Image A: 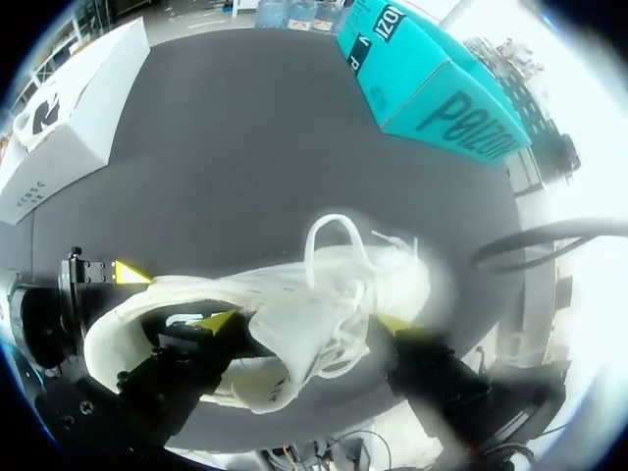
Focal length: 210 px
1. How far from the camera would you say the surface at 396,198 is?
approx. 9.7 inches
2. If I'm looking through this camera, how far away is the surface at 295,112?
approx. 9.0 inches
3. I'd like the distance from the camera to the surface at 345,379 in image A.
approx. 7.6 inches
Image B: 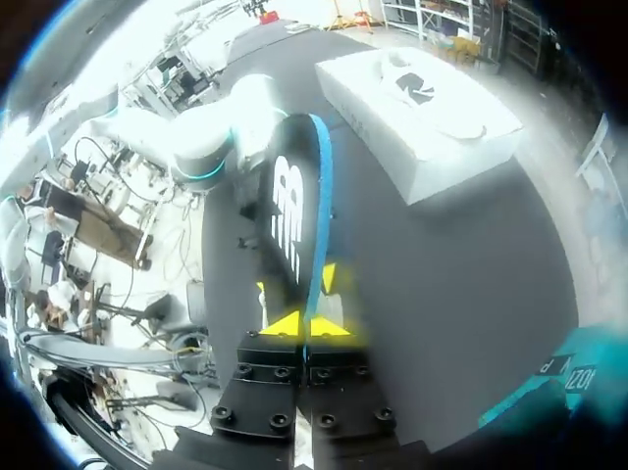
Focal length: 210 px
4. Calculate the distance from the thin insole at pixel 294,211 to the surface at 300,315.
approx. 2.3 inches
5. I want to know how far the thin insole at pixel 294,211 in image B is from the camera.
approx. 4.6 inches
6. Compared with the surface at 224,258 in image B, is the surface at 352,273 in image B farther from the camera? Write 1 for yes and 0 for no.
0
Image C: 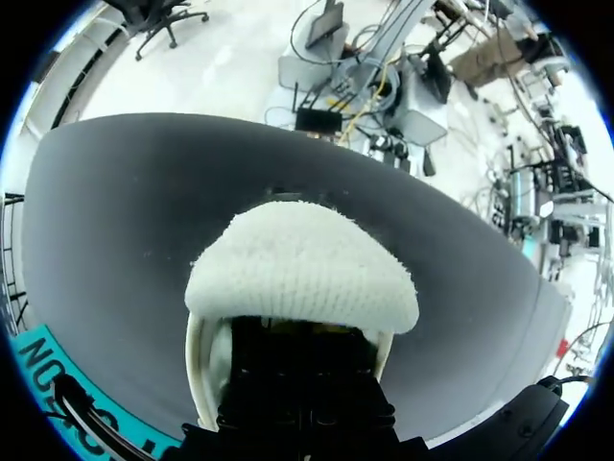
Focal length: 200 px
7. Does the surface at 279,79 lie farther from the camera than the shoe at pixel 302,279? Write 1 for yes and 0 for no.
1
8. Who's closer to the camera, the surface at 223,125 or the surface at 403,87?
the surface at 223,125
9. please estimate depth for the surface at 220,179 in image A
approx. 7.6 inches
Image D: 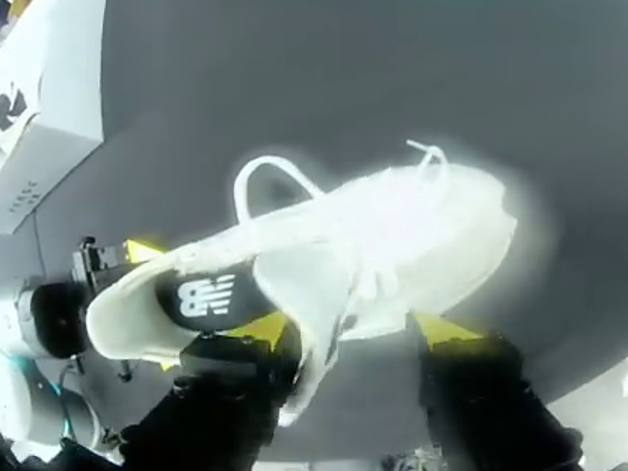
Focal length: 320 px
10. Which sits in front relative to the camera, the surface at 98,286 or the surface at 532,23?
the surface at 532,23
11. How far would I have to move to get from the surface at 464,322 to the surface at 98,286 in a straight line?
approx. 12.8 inches
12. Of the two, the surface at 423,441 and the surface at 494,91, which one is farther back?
the surface at 423,441
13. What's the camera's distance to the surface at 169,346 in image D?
approx. 8.5 inches
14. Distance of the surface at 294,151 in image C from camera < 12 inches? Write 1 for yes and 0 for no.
1
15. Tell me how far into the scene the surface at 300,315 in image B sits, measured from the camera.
approx. 4.2 inches
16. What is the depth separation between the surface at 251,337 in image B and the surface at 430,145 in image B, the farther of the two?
approx. 4.9 inches
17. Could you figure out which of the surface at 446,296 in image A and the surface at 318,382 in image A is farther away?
the surface at 446,296 in image A
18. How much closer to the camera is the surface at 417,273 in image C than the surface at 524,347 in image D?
2.3 inches
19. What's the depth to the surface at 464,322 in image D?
approx. 8.6 inches
